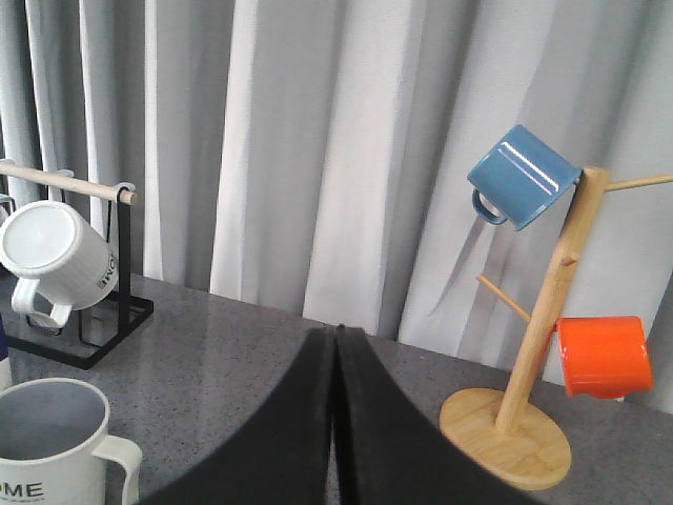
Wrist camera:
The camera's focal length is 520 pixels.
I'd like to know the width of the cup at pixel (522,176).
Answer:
It's about 65 millimeters across.
